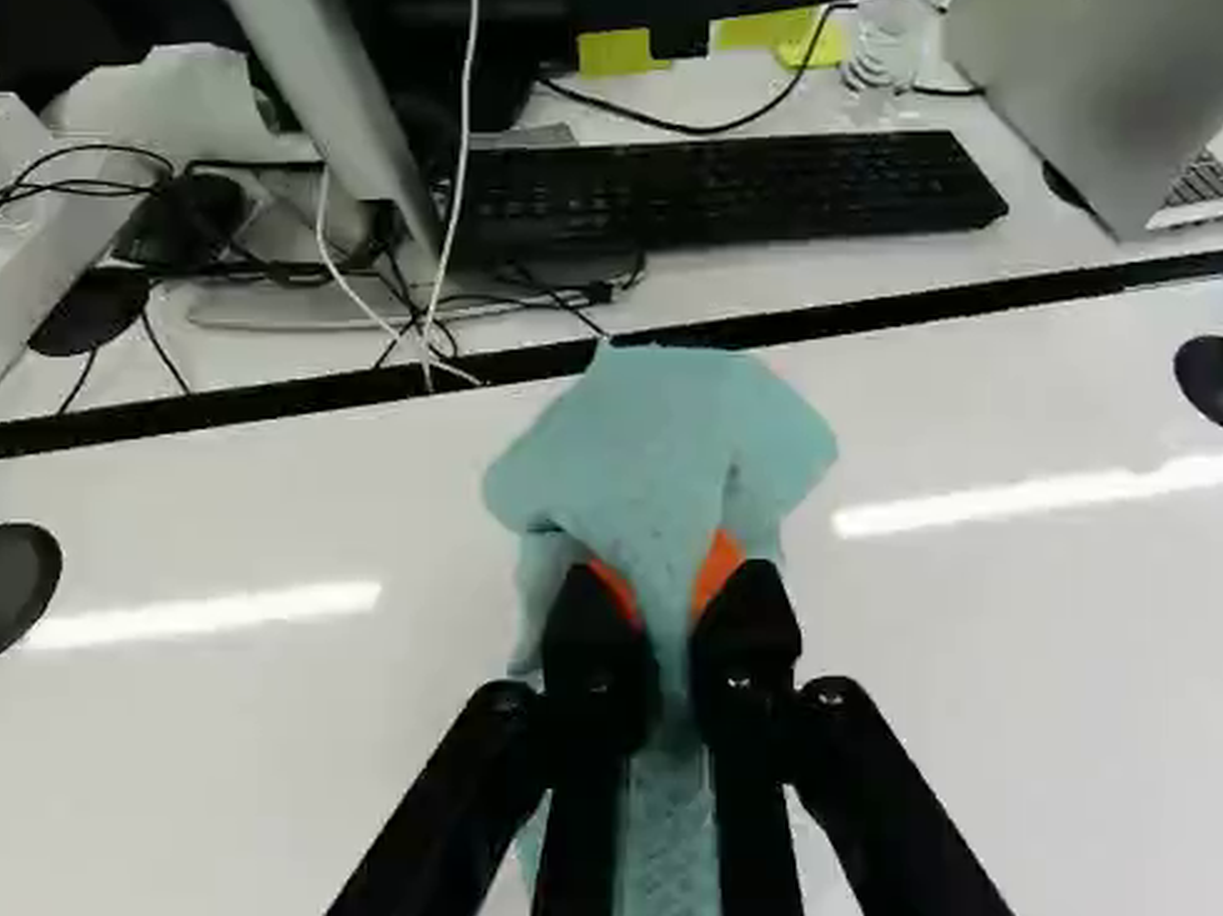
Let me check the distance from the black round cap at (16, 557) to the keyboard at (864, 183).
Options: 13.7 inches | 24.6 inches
24.6 inches
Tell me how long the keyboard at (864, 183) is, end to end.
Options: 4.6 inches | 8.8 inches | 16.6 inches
16.6 inches
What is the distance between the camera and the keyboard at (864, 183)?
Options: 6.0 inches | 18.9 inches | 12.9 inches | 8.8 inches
18.9 inches
